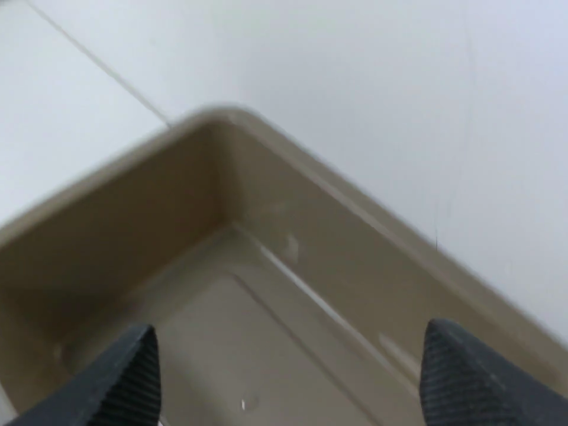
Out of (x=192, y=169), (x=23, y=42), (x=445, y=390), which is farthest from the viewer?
(x=23, y=42)

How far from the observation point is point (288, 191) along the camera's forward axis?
0.365 meters

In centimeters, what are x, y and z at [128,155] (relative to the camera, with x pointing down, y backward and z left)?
(-3.8, -36.0, 10.4)

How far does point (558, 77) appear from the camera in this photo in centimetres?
19.4

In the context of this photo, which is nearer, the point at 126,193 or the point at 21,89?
the point at 126,193

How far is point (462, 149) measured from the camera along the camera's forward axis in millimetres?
249

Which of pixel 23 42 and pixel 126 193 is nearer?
pixel 126 193

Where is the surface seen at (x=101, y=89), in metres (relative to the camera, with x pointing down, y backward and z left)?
(-0.128, -0.555, 0.189)

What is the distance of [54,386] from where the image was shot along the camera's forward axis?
1.081ft

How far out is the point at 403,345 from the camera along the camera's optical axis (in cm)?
34.3

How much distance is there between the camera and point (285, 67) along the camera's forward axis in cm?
32.0

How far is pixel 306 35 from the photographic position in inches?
11.34

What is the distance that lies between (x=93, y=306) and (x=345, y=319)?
180mm

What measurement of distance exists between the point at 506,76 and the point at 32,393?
280mm

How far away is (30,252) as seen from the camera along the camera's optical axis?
33.2cm

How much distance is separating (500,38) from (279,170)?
0.182 m

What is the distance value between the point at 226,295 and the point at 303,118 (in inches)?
5.63

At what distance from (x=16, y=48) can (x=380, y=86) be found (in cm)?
50.5

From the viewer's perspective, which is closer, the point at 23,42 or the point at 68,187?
the point at 68,187

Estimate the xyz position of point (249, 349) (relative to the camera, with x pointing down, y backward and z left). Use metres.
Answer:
(0.093, -0.365, 0.024)

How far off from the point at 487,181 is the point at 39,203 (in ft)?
0.862

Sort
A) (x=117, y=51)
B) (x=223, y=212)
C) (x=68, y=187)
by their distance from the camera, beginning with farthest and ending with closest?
(x=117, y=51) > (x=223, y=212) > (x=68, y=187)

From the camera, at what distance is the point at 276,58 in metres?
0.322
